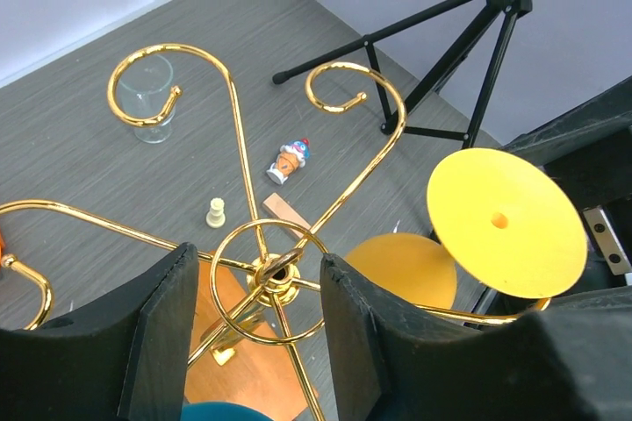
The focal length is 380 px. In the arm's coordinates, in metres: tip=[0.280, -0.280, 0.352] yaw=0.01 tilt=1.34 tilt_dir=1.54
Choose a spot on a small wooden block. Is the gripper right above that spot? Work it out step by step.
Small wooden block: pixel (253, 381)
Going straight down, the gripper lands at: (254, 269)
Error right in the picture ≈ 0.040 m
Error up in the picture ≈ -0.029 m
Picture right, in the arm's axes = (cos(yaw), sin(yaw)) = (cos(0.01), sin(0.01)) = (1.000, 0.010)
Picture up, in the arm's axes = (-sin(yaw), cos(yaw)) = (-0.010, 1.000)
Move = error right · picture right + error up · picture up = 0.040 · (1.000, 0.010) + (-0.029) · (-0.010, 1.000) = (0.040, -0.029) m
Target = tip + move = (0.280, -0.280) + (0.040, -0.029) = (0.320, -0.309) m
Distance to move = √(0.040² + (-0.029)²) = 0.049 m
Lined up (within 0.02 m)? 0.049 ≥ 0.02, so no
